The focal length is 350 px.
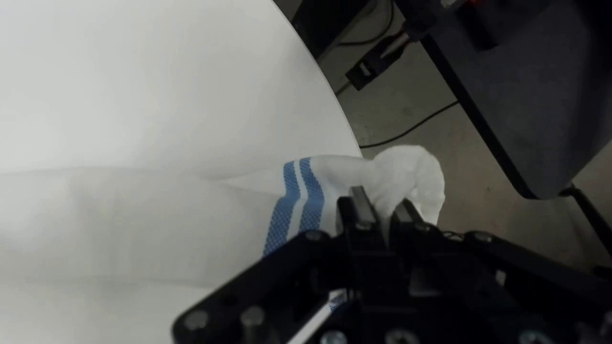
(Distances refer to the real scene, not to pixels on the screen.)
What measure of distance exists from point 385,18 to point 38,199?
47.08 inches

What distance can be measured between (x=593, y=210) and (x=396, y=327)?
4.170 feet

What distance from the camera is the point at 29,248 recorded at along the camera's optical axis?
242mm

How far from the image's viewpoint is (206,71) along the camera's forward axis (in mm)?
293

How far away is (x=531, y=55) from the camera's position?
1.068 feet

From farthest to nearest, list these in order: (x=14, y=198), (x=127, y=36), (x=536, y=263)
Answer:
(x=127, y=36) > (x=14, y=198) > (x=536, y=263)

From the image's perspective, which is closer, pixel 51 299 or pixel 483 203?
pixel 51 299

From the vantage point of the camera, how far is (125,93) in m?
0.277

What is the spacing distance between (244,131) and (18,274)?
0.189m

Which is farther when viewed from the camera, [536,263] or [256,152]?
[256,152]

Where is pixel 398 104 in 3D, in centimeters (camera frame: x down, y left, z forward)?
(-23.9, -31.8, 122.2)

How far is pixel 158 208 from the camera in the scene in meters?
0.248

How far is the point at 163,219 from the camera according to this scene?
0.806 ft

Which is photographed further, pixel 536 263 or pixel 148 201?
pixel 148 201

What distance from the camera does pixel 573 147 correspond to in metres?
0.344

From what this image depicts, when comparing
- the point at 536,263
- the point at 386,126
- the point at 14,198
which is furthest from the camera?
the point at 386,126

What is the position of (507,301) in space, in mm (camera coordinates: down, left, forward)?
(32, -49, 86)

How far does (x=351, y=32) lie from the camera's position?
1182 millimetres

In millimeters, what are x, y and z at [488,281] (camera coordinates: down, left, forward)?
(29, -49, 94)

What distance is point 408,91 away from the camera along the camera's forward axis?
48.49 inches

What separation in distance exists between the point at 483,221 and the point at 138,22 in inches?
52.65

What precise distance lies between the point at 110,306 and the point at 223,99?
0.183 meters

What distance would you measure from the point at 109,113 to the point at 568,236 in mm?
1673
